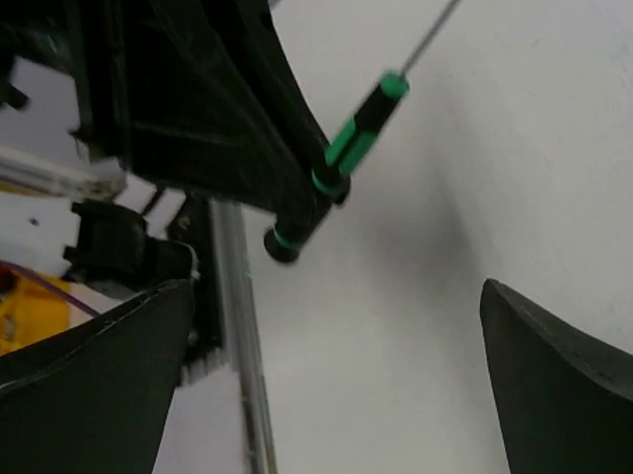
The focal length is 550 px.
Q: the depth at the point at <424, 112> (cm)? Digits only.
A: 44.9
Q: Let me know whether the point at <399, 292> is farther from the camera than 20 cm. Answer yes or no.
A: Yes
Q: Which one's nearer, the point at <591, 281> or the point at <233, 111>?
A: point at <233, 111>
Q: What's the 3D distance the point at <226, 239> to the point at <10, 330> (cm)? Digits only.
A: 33.0
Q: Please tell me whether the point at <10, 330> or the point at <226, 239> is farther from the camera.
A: point at <10, 330>
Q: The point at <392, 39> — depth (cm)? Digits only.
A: 50.3
